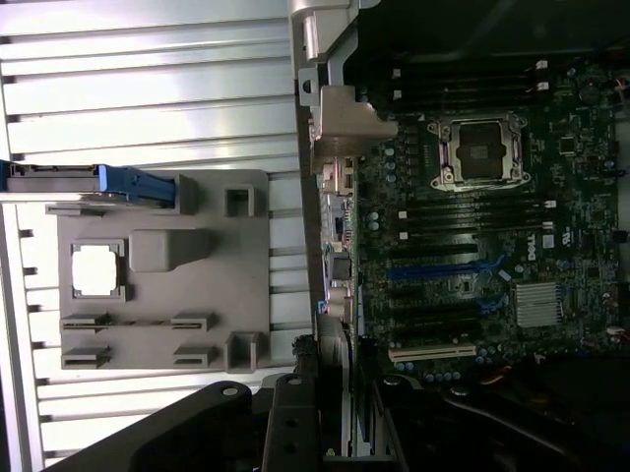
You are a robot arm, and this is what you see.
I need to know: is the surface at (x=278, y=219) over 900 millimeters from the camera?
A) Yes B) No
B

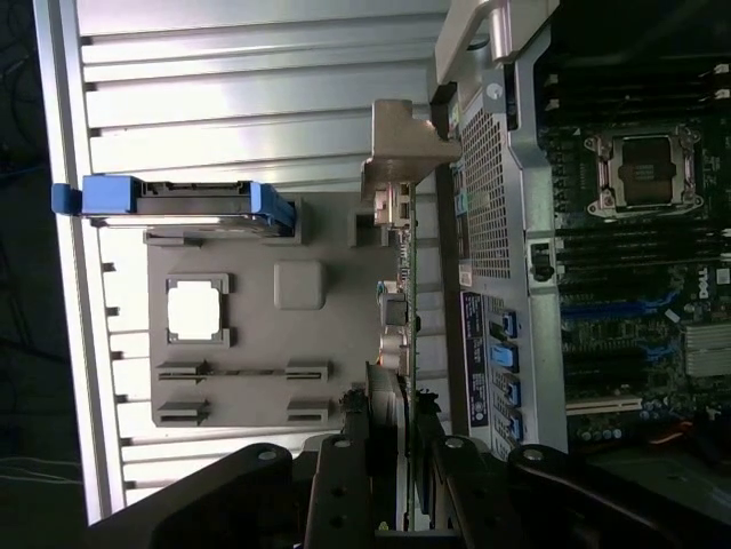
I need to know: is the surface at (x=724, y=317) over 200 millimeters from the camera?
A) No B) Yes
B

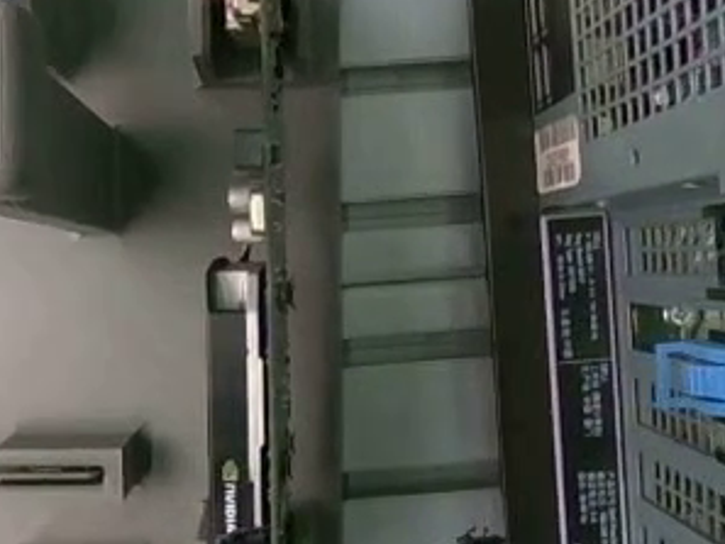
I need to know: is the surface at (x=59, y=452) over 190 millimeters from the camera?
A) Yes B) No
A

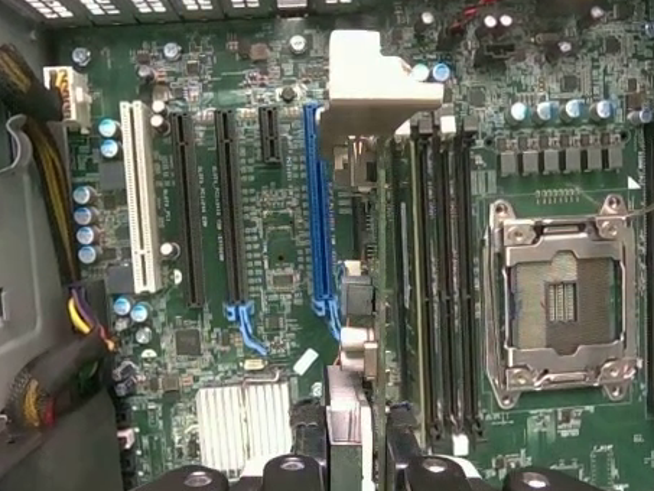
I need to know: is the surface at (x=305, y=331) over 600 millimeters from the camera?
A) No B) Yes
A

